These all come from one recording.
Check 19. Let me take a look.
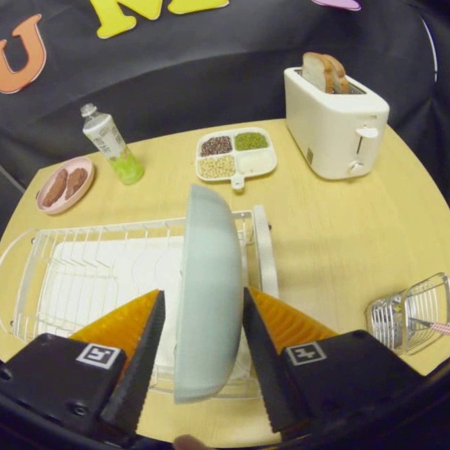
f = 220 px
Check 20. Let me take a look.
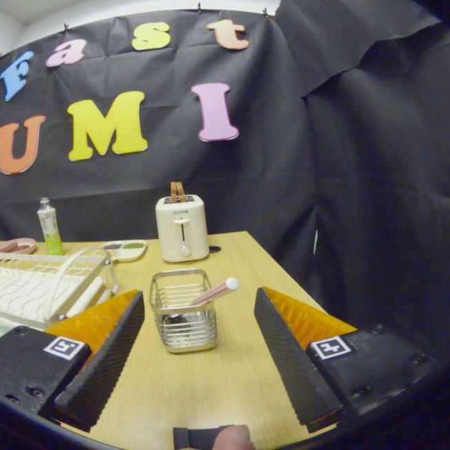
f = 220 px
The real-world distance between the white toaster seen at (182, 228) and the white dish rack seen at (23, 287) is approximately 0.41 m.
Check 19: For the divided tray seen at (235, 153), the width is 0.17 m.
